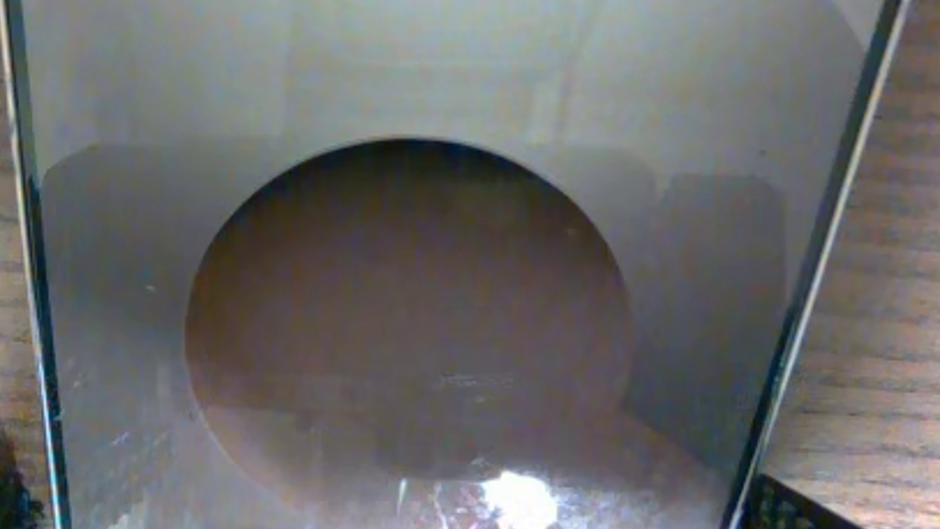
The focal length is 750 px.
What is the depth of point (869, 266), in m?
0.083
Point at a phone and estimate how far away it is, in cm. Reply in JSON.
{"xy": [444, 82], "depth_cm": 6.8}
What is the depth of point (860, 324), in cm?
8.6
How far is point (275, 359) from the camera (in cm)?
7.9
